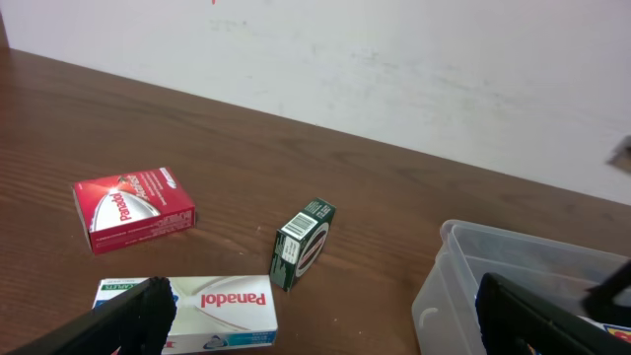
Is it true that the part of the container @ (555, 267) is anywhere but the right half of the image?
No

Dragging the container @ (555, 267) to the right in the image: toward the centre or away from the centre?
Away from the centre

